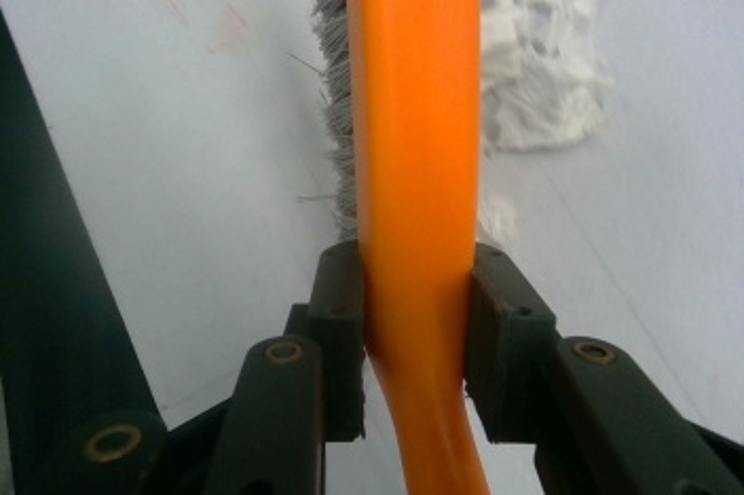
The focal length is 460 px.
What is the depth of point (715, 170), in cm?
19.5
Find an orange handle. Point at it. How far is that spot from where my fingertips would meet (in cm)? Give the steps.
Where the fingertips would meet: at (405, 280), depth ≈ 11.2 cm
Orange handle: at (415, 37), depth ≈ 7.9 cm
Ahead = object depth − fingertip depth = 7.9 − 11.2 = -3.3 cm
Right of the fingertips ≈ -0.1 cm
Down from the fingertips ≈ -4.4 cm
Straight-line distance = √(ahead² + right² + down²) = √((-3.3)² + (-0.1)² + (-4.4)²) = 5.5 cm
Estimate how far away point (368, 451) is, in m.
0.189
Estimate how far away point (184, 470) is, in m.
0.063
